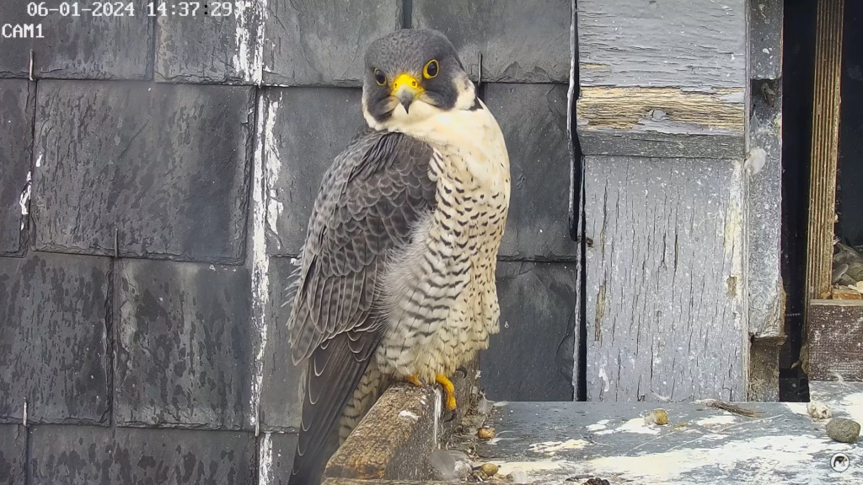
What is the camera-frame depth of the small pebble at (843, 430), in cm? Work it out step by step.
Opposite edges: (825, 429), (860, 429)
Real size parallel to the image plane ≈ 7.7 cm
Apparent size = 860 − 825 = 35 px
Focal length ≈ 930 px
Distance from the camera = focal length × real size ÷ apparent size = 930 × 7.7 ÷ 35 = 204.6 cm
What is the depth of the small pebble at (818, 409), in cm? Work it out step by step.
Opposite edges: (806, 410), (831, 410)
Real size parallel to the image plane ≈ 5.9 cm
Apparent size = 831 − 806 = 25 px
Distance from the camera = focal length × real size ÷ apparent size = 930 × 5.9 ÷ 25 = 219.5 cm
